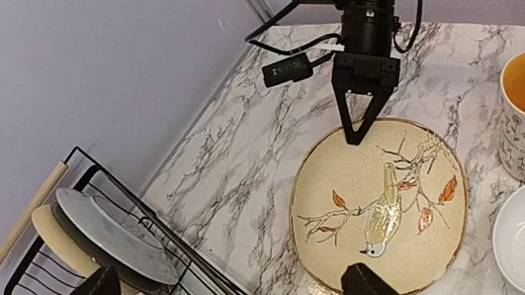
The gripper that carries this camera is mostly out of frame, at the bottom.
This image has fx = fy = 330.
Laterally, the pale yellow plate seen at column 379, row 203 lies away from the gripper tips by 0.164 m right.
Along the gripper's pointing direction, the pale yellow plate seen at column 379, row 203 lies ahead of the fingertips by 0.201 m.
